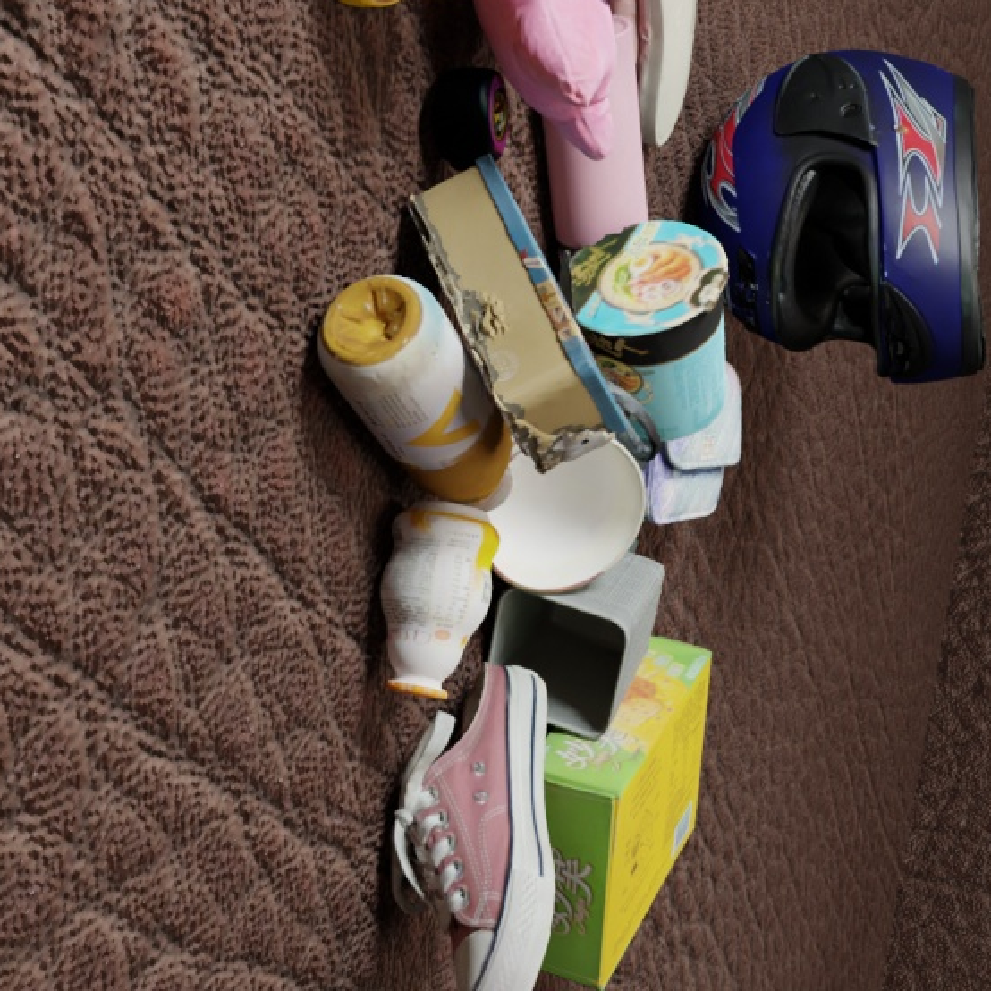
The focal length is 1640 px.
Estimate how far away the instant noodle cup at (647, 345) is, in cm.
109.3
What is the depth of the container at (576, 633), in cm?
111.4
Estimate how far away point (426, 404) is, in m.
0.872
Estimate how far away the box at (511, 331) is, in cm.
91.6
